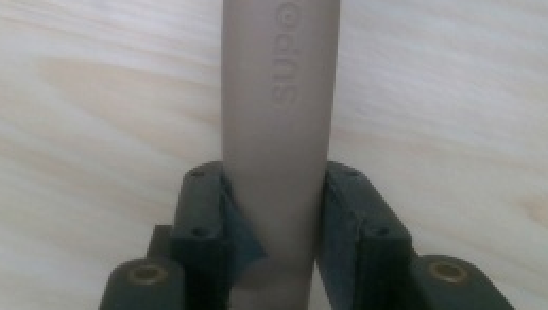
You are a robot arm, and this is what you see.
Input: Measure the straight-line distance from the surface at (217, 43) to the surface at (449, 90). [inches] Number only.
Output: 2.7
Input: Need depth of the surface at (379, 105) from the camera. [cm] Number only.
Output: 13.7
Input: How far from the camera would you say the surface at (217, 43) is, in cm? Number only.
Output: 13.6
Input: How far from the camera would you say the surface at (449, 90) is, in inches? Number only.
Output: 5.4
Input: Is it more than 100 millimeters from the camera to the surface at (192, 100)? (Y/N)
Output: Y
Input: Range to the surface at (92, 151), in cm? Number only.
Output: 13.8
